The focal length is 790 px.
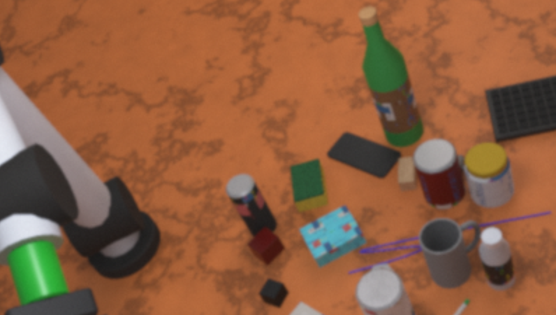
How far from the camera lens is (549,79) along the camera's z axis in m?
1.479

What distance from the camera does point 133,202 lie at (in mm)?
1524

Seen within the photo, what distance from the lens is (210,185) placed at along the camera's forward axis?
1610 mm

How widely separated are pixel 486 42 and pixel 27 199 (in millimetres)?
1009

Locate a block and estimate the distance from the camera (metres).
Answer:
(407,174), 1.428 metres

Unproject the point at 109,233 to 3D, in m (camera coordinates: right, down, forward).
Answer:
(-0.303, 0.137, 1.455)

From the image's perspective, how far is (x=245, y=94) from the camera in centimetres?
176.0

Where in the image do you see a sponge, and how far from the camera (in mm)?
(309, 185), 1472 mm

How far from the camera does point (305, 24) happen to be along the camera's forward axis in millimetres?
1854

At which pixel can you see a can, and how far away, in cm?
[250, 203], 139.7 cm

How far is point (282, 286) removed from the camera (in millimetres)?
1354

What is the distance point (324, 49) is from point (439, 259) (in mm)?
698

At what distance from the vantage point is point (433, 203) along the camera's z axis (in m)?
1.376

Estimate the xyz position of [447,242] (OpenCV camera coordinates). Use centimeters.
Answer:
(27.9, 14.0, 128.9)

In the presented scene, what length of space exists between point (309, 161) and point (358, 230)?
0.647ft

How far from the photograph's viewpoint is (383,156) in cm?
149.8
